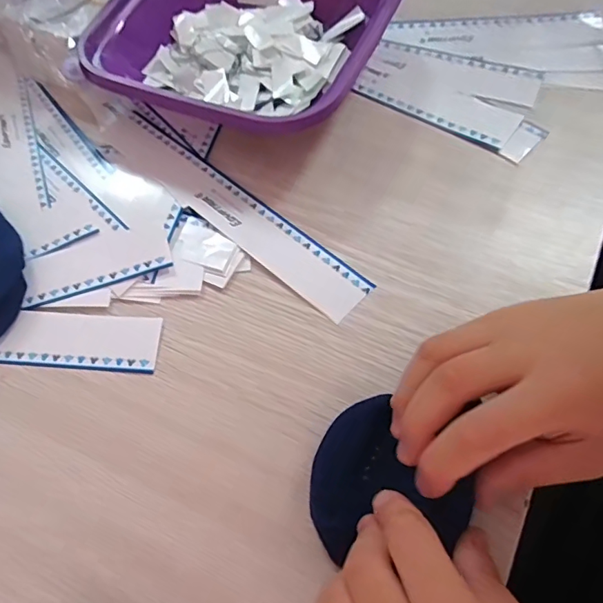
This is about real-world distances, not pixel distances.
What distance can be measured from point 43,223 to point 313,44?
23.0 cm

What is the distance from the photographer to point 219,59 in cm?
37.3

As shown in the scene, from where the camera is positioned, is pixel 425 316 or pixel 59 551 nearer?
pixel 59 551

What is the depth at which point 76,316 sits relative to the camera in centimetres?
27.0

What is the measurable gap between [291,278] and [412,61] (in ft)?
0.67

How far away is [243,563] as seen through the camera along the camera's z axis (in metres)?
0.21

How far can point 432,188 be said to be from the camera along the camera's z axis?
331mm

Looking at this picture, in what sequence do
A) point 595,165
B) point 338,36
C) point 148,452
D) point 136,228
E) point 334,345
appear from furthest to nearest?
point 338,36 > point 595,165 > point 136,228 > point 334,345 > point 148,452

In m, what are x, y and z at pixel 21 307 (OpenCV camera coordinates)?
(-0.170, 0.003, 0.269)

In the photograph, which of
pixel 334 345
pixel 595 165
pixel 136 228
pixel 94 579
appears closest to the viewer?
pixel 94 579

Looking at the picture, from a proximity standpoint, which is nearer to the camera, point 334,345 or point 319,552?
point 319,552

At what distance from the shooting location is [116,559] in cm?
20.3

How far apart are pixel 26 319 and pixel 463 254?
0.864ft

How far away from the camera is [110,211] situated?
1.002 feet

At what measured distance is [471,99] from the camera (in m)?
0.37

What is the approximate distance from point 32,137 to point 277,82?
0.593ft

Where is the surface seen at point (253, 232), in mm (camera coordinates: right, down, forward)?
(-32, -41, 304)

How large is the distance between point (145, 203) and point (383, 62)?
207mm

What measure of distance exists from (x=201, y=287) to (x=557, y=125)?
25.8 cm

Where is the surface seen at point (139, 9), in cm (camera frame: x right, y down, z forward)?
(-12.1, -20.9, 37.0)

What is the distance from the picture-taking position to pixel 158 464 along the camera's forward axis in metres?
0.23

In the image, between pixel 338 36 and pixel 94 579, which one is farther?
pixel 338 36

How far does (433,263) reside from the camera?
30.2 cm
